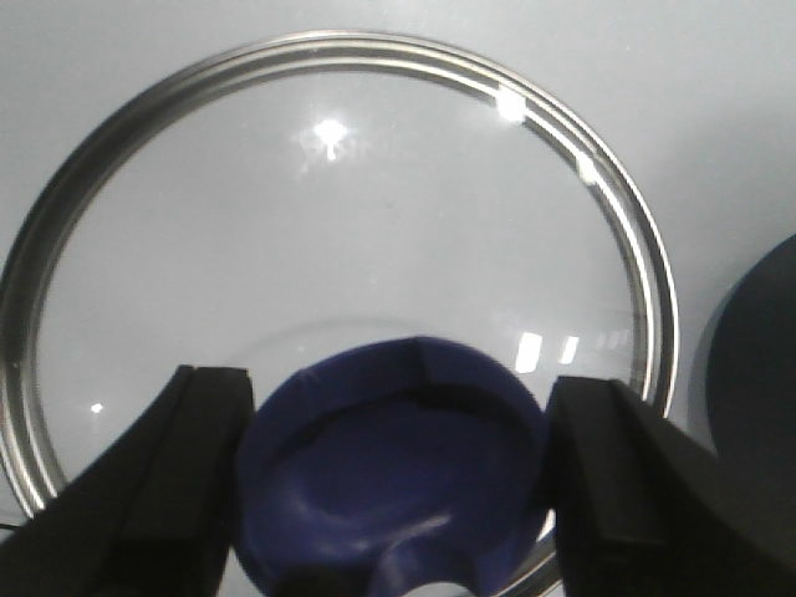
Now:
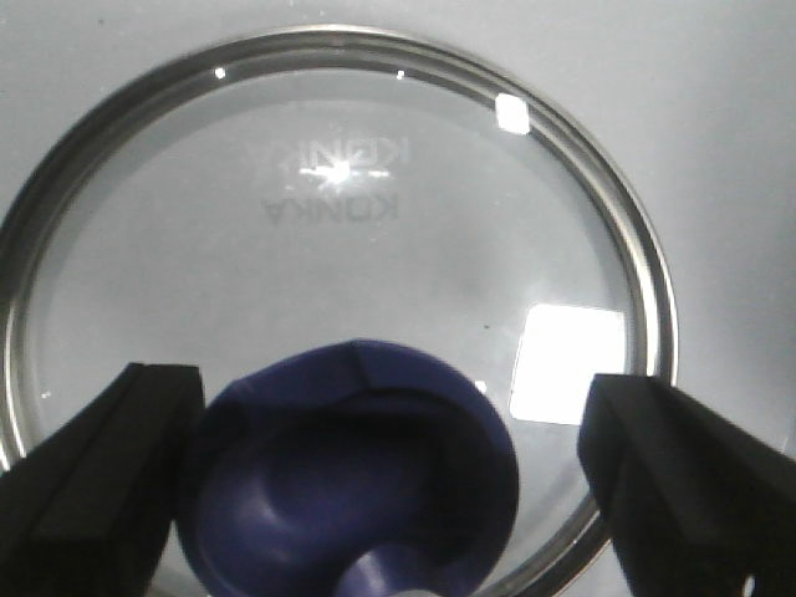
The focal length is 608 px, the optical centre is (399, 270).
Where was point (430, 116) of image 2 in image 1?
[463, 231]
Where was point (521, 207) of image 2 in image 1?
[512, 287]
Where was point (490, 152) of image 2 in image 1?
[496, 254]
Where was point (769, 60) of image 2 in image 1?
[659, 217]
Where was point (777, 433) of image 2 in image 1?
hidden
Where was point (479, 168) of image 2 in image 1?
[489, 262]
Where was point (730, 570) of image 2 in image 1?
on the gripper
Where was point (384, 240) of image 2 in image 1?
[430, 299]
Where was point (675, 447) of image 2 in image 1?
on the gripper
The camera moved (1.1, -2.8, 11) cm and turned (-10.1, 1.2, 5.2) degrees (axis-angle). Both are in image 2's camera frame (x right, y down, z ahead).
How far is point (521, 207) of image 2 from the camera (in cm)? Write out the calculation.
Match in image 1: (512, 287)
Lens distortion: small
Corrected for the turn = (512, 287) rotated by (10.1, -1.2, -5.2) degrees = (496, 170)
Parallax in y = 170 - 207 = -37 px
Pixels from centre = 170 - 270 = -100 px
Depth = (focal length * move down - pixels from centre * move ahead) / parallax = (608 * (-2.8) - (-100) * 11) / (-37) = (-1702.4 - (-1100)) / (-37) = -602.4 / (-37) = 16.3 cm
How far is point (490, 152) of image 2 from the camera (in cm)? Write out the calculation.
Match in image 1: (496, 254)
Lens distortion: small
Corrected for the turn = (496, 254) rotated by (10.1, -1.2, -5.2) degrees = (478, 137)
Parallax in y = 137 - 152 = -15 px
Pixels from centre = 137 - 270 = -133 px
Depth = (focal length * move down - pixels from centre * move ahead) / parallax = (608 * (-2.8) - (-133) * 11) / (-15) = (-1702.4 - (-1463)) / (-15) = -239.4 / (-15) = 16.0 cm
